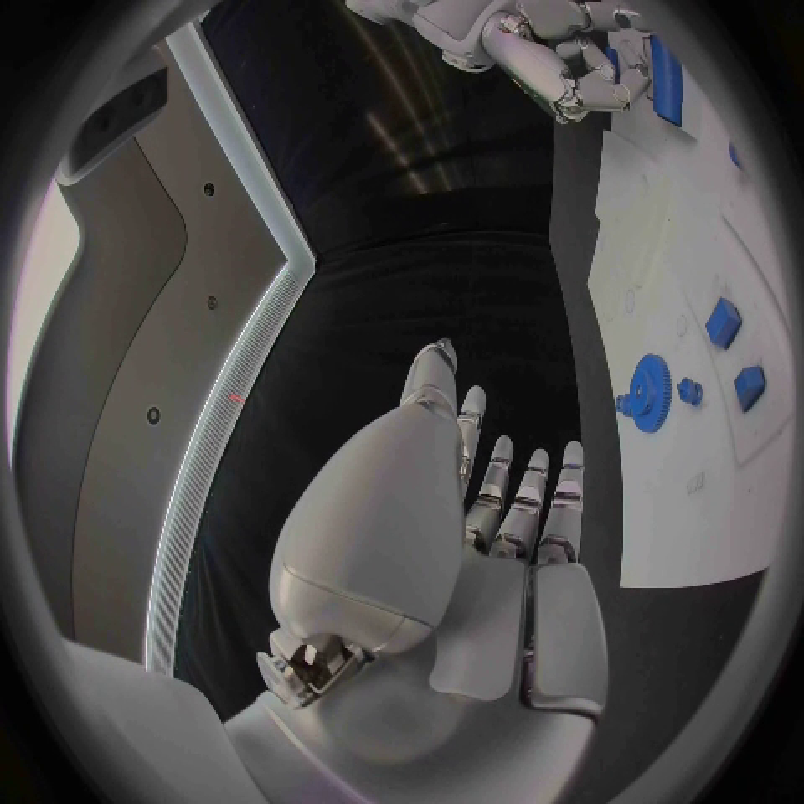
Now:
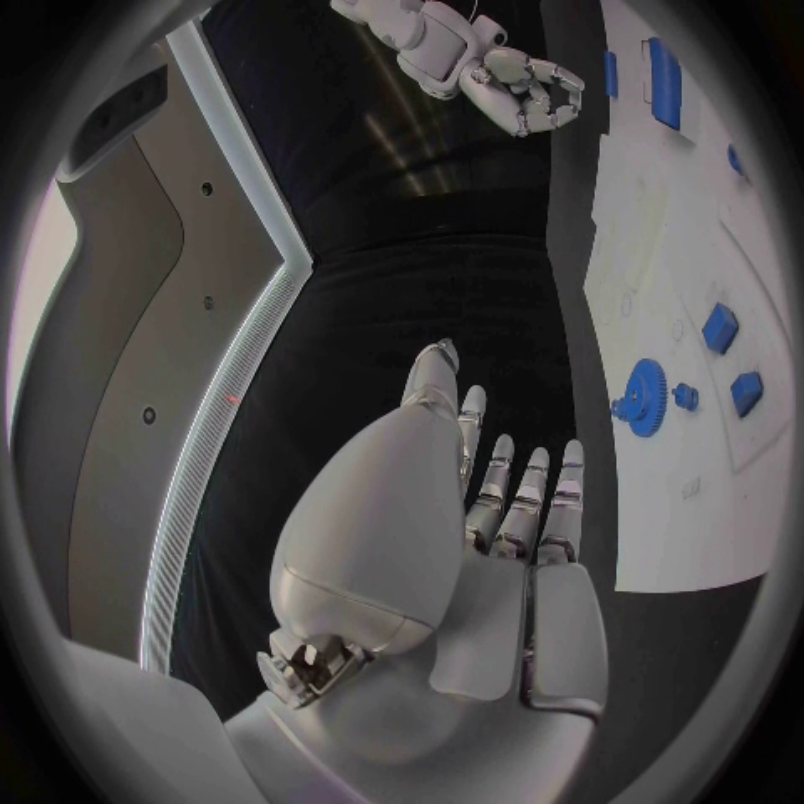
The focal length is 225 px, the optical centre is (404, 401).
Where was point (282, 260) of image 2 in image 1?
[285, 259]
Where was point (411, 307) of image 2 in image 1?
[414, 305]
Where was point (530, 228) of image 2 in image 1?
[533, 225]
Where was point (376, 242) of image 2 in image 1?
[378, 240]
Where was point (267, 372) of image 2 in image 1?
[270, 371]
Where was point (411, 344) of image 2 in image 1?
[414, 341]
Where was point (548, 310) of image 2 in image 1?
[552, 307]
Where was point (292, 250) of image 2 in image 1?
[295, 249]
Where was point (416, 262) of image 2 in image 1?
[419, 260]
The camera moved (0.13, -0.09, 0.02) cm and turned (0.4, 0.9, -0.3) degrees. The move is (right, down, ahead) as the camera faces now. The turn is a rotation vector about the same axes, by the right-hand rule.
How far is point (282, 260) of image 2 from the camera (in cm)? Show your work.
Match in image 1: (285, 259)
Lens distortion: too large to triangulate
Depth: about 127.7 cm
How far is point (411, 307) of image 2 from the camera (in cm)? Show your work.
Match in image 1: (414, 305)
Lens distortion: too large to triangulate
Depth: about 90.3 cm
